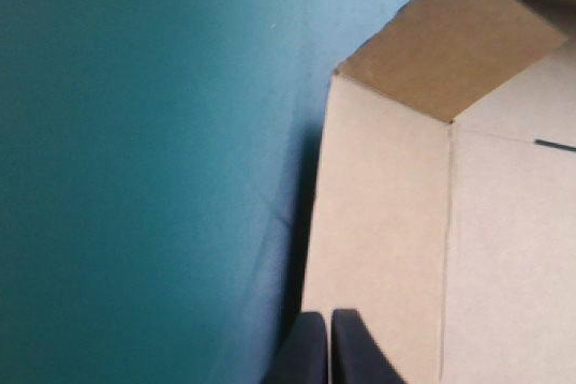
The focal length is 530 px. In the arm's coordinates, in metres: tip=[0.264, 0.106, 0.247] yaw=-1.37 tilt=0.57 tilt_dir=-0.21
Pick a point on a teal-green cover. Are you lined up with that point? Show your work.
Teal-green cover: pixel (154, 107)
Going straight down, the gripper lands at: (248, 319)
Gap right in the image: about -0.050 m
Gap up in the image: about 0.117 m
Image right, in the arm's axes = (cos(yaw), sin(yaw)) = (cos(-1.37), sin(-1.37)) = (0.199, -0.980)
Image up, in the arm's axes = (-sin(yaw), cos(yaw)) = (0.980, 0.199)
Move = gap right * image right + gap up * image up = -0.050 * (0.199, -0.980) + 0.117 * (0.980, 0.199) = (0.105, 0.072) m
Goal = tip + move = (0.264, 0.106) + (0.105, 0.072) = (0.369, 0.178) m
Length of the move = sqrt(0.105^2 + 0.072^2) = 0.127 m
Lined up (within 0.02 m)? 0.127 >= 0.02, so no
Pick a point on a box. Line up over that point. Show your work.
Box: pixel (491, 223)
Going straight down, the gripper lands at: (248, 319)
Gap right in the image: about 0.150 m
Gap up in the image: about 0.052 m
Image right, in the arm's axes = (cos(yaw), sin(yaw)) = (cos(-1.37), sin(-1.37)) = (0.199, -0.980)
Image up, in the arm's axes = (-sin(yaw), cos(yaw)) = (0.980, 0.199)
Move = gap right * image right + gap up * image up = 0.150 * (0.199, -0.980) + 0.052 * (0.980, 0.199) = (0.081, -0.137) m
Goal = tip + move = (0.264, 0.106) + (0.081, -0.137) = (0.345, -0.031) m
Length of the move = sqrt(0.081^2 + (-0.137)^2) = 0.159 m
Lined up before the move (within 0.02 m)? 0.159 >= 0.02, so no
